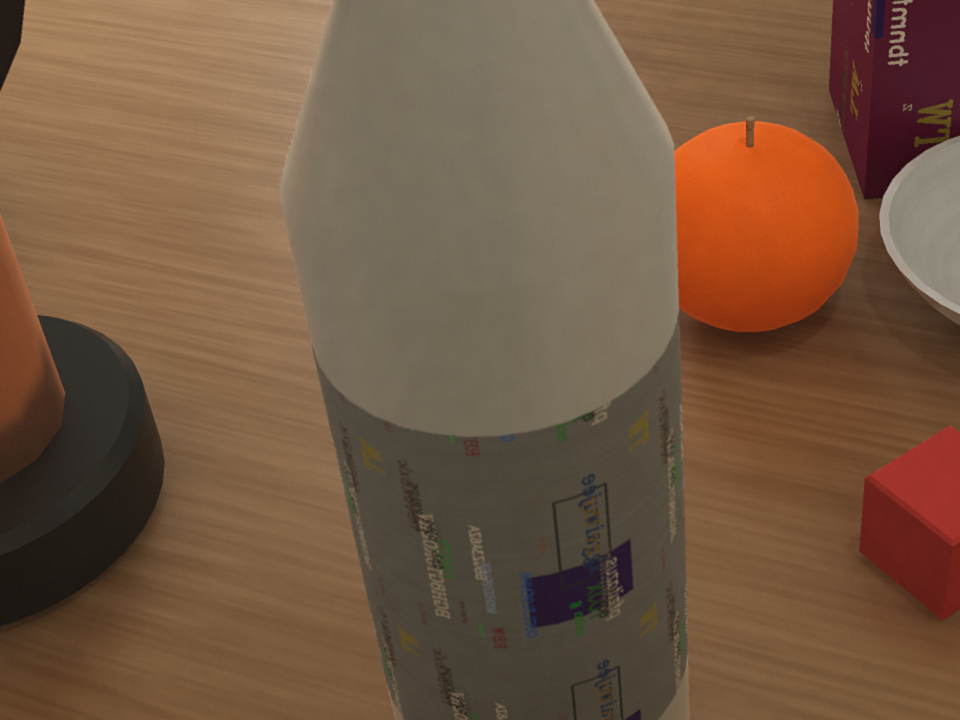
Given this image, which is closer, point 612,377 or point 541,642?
point 612,377

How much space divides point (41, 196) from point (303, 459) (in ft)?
0.644

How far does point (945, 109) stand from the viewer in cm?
57.7

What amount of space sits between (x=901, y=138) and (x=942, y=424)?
120 millimetres

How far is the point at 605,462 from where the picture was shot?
32.8 cm

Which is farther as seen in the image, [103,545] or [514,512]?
[103,545]

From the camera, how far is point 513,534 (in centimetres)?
33.3

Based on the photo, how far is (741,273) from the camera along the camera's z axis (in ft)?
1.693

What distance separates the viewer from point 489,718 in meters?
0.376

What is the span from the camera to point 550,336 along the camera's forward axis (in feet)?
0.989

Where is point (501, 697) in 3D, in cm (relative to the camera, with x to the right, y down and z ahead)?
(0.5, 7.5, 37.0)

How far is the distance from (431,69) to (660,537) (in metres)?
0.126

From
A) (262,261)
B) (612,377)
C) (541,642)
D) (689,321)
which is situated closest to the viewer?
(612,377)

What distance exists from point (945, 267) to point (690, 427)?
110 millimetres

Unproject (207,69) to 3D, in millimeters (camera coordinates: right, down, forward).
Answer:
(-117, -125, 716)

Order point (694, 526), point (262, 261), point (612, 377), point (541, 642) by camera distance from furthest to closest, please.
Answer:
point (262, 261) → point (694, 526) → point (541, 642) → point (612, 377)

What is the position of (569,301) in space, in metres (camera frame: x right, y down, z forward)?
(0.016, -0.010, 0.298)

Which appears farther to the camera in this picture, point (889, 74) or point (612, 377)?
point (889, 74)

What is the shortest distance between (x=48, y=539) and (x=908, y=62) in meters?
0.321

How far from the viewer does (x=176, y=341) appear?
1.909 feet

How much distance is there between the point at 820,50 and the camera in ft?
2.230

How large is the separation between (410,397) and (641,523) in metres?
0.064

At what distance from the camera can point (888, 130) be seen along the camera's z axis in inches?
22.92
